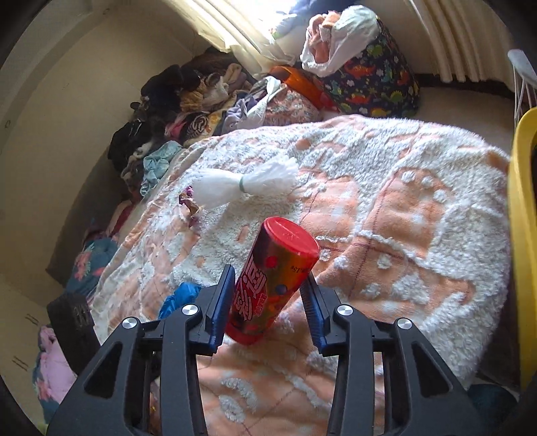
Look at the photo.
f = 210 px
1. would the can @ <284, 253> be more than 18 mm across
Write 1 for yes and 0 for no.
1
